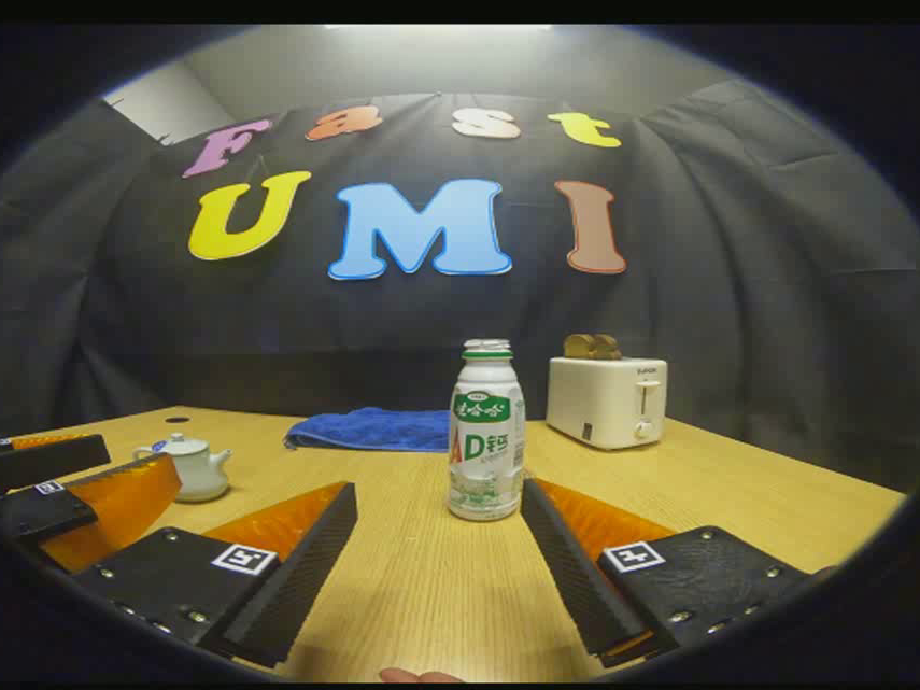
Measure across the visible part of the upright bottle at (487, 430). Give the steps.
Real span ≈ 6.5 cm
Opposite edges: (448, 429), (525, 431)
Span in pixels = √((525 − 448)² + (431 − 429)²) = 77 px
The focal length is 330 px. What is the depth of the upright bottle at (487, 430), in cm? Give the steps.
Distance = focal length × real span ÷ span in pixels = 330 × 6.5 ÷ 77 = 27.9 cm
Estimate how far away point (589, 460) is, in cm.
39.7
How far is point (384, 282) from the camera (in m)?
0.636
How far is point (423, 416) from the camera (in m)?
0.575
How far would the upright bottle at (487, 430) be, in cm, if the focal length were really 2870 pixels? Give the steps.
Distance = focal length × real span ÷ span in pixels = 2870 × 6.5 ÷ 77 = 242.3 cm
